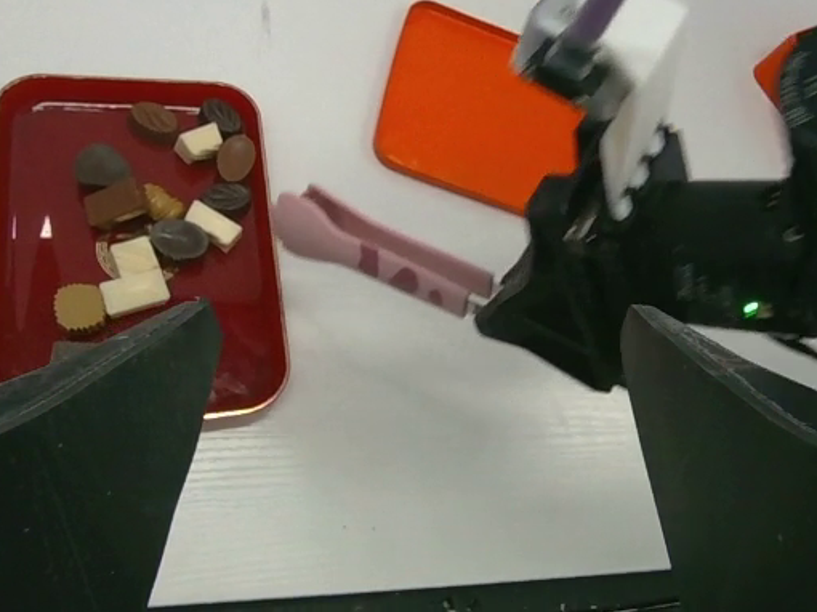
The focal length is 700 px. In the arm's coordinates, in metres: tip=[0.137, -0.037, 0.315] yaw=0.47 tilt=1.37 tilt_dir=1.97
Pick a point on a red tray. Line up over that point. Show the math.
Red tray: at (58, 111)
Going straight down, the gripper lands at: (258, 488)
Offset right in the image ≈ -0.163 m
Offset up in the image ≈ 0.232 m
Image right, in the arm's axes = (cos(yaw), sin(yaw)) = (cos(0.47), sin(0.47)) = (0.892, 0.453)
Image up, in the arm's axes = (-sin(yaw), cos(yaw)) = (-0.453, 0.892)
Move = offset right · image right + offset up · image up = -0.163 · (0.892, 0.453) + 0.232 · (-0.453, 0.892) = (-0.250, 0.133) m
New position = tip + move = (0.137, -0.037) + (-0.250, 0.133) = (-0.113, 0.096) m
Length of the move = √((-0.250)² + 0.133²) = 0.283 m
Lined up to begin with (within 0.02 m)? 0.283 ≥ 0.02, so no
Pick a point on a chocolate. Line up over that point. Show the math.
Chocolate: at (237, 149)
Going straight down, the gripper lands at: (258, 488)
Offset right in the image ≈ -0.044 m
Offset up in the image ≈ 0.219 m
Image right, in the arm's axes = (cos(yaw), sin(yaw)) = (cos(0.47), sin(0.47)) = (0.892, 0.453)
Image up, in the arm's axes = (-sin(yaw), cos(yaw)) = (-0.453, 0.892)
Move = offset right · image right + offset up · image up = -0.044 · (0.892, 0.453) + 0.219 · (-0.453, 0.892) = (-0.138, 0.175) m
New position = tip + move = (0.137, -0.037) + (-0.138, 0.175) = (-0.001, 0.138) m
Length of the move = √((-0.138)² + 0.175²) = 0.223 m
Lined up to begin with (within 0.02 m)? 0.223 ≥ 0.02, so no
